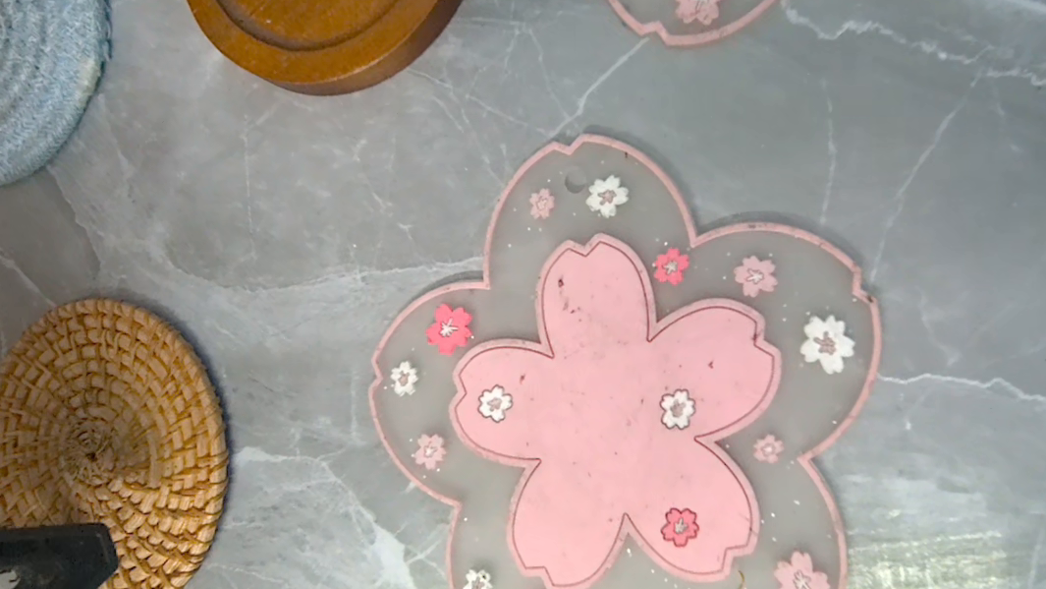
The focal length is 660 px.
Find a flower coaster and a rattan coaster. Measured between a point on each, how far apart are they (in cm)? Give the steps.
Flower coaster: pixel (617, 392), depth ≈ 20.1 cm
Rattan coaster: pixel (100, 421), depth ≈ 23.8 cm
Gap across the image ≈ 18.6 cm
Depth gap = 23.8 - 20.1 = 3.7 cm
Total distance = √(gap across the image² + depth gap²) = √(18.6² + 3.7²) = 19.0 cm
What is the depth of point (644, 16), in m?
0.199
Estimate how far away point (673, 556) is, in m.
0.197
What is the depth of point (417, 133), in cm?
21.7
